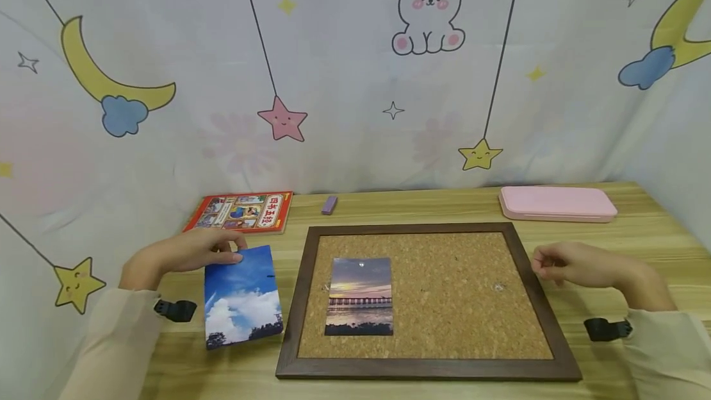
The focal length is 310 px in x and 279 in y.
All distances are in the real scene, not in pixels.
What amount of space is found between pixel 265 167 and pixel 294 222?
15.3 centimetres

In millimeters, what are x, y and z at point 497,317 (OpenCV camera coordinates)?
(211, 194, 456)

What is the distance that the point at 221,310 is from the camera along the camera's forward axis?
44.7cm

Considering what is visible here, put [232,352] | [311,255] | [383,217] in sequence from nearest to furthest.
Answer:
[232,352] < [311,255] < [383,217]

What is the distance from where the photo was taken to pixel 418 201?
68.7 centimetres

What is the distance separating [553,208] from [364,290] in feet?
1.316

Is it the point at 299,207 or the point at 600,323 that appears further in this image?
the point at 299,207

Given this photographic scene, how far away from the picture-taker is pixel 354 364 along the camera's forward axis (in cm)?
42.2

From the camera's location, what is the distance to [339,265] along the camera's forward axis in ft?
1.824

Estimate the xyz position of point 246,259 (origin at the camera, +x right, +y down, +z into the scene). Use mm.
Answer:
(-172, 105, 500)

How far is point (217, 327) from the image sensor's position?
0.432 meters

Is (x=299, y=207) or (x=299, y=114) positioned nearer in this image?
(x=299, y=114)

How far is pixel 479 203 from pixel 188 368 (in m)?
0.603

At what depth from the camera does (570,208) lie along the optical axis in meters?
0.586

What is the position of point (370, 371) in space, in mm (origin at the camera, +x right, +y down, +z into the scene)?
(20, 256, 413)

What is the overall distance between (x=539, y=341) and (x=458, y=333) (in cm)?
10.9

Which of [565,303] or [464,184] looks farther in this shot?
[464,184]

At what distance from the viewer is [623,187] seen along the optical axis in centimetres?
66.7

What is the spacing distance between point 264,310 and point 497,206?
499mm

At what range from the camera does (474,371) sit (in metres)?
0.401

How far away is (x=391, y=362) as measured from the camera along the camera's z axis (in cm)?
42.2

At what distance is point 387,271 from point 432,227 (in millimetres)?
143

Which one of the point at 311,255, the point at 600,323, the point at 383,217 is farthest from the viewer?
the point at 383,217
